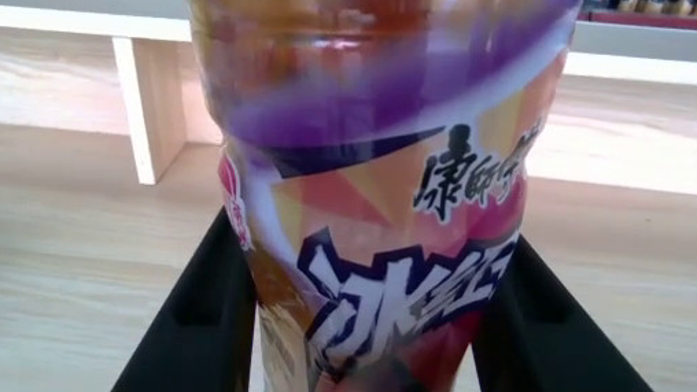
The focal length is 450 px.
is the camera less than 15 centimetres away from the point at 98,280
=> No.
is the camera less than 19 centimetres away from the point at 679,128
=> No.
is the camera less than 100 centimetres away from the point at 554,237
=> Yes.
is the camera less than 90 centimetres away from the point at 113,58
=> Yes.
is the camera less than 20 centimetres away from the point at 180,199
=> No.
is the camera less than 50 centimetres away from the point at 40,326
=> Yes.
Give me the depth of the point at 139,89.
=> 39.0 centimetres.
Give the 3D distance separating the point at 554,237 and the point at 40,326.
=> 42.9 centimetres.
